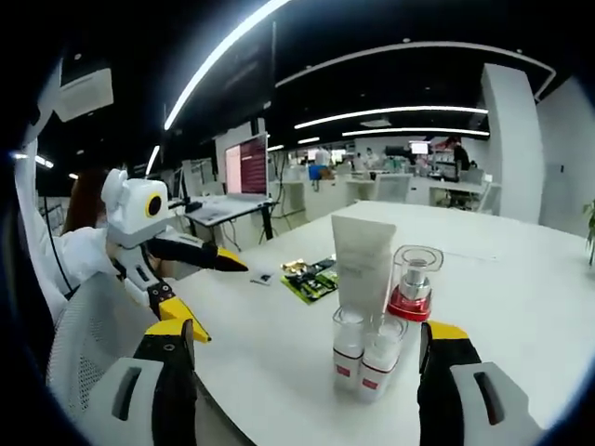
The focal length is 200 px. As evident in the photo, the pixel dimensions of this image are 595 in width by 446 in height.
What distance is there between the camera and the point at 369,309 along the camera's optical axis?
148mm

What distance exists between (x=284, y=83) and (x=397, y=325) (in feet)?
12.829

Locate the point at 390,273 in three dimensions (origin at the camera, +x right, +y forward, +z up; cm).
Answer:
(6.4, 14.3, -3.3)

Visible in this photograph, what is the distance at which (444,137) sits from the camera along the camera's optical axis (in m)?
3.821

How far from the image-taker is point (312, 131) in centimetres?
490.6

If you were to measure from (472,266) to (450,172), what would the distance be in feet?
10.006

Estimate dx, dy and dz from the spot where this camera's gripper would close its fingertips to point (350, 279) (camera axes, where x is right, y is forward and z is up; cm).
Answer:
(2.6, 4.2, 1.3)

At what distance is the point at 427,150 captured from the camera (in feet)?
13.111

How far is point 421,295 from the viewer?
4.99 inches

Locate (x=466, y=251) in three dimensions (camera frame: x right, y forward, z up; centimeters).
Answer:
(45.2, 43.3, -5.6)

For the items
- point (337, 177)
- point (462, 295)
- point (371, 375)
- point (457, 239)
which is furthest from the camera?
point (337, 177)

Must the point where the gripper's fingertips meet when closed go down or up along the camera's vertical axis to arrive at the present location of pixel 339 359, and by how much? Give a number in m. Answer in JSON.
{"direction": "down", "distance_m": 0.060}

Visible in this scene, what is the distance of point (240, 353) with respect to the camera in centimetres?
23.4

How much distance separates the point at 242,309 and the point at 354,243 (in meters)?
0.274

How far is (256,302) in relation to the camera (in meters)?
0.356

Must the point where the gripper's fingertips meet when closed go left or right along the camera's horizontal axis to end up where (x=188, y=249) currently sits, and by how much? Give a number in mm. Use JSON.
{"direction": "left", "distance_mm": 169}

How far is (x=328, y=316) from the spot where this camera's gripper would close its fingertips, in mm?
197

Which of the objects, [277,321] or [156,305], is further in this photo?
[277,321]

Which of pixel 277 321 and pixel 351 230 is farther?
pixel 277 321

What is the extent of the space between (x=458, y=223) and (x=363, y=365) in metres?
0.805

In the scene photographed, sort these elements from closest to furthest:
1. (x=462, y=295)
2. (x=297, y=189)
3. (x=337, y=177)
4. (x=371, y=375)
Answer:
(x=371, y=375)
(x=462, y=295)
(x=337, y=177)
(x=297, y=189)

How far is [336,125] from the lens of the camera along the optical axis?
4823 mm

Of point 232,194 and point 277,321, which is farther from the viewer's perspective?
point 232,194

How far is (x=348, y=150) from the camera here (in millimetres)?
5084

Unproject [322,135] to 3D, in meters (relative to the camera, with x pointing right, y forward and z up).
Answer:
(0.346, 4.958, 2.683)

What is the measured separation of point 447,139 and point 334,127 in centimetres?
311.8

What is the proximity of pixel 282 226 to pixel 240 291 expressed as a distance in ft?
9.947
